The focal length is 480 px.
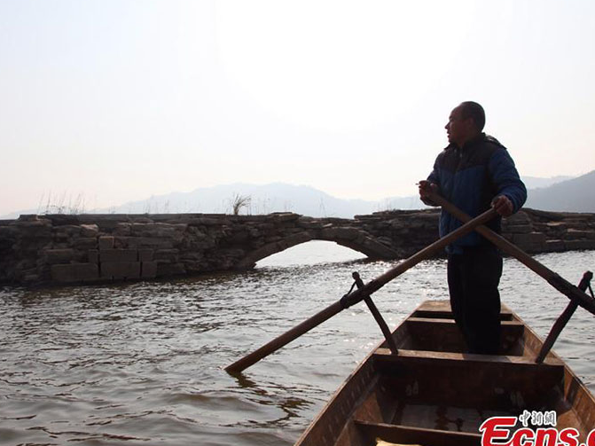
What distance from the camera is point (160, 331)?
7.79 metres

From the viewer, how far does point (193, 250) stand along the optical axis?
16728 millimetres

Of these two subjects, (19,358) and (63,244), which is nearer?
(19,358)

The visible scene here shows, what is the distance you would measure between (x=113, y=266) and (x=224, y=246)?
188 inches

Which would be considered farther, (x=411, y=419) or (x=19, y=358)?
(x=19, y=358)

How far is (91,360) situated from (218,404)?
2.54m

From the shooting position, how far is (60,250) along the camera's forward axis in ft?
45.5

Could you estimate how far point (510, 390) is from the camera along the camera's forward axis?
133 inches

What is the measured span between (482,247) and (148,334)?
5.44 meters

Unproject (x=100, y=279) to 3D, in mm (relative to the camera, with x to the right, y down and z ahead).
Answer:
(-6005, 1735, 14328)

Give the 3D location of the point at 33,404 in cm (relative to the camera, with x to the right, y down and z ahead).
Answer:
(-251, 173, 443)

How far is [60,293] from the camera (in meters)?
12.5

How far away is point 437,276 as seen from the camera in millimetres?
17040

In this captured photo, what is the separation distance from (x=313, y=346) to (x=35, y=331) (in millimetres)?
4821

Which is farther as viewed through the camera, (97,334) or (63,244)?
(63,244)

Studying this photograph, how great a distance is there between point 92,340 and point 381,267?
1423 cm

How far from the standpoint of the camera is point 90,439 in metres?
3.62

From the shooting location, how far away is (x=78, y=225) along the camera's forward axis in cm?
1466

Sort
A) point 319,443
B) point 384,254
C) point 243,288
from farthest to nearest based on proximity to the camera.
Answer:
point 384,254 > point 243,288 > point 319,443

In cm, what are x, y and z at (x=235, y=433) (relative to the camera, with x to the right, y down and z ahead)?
(-48, 164, 371)

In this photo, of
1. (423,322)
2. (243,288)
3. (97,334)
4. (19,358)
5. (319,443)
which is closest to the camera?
(319,443)

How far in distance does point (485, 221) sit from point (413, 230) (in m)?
20.3

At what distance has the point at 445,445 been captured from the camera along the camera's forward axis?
2.67 metres
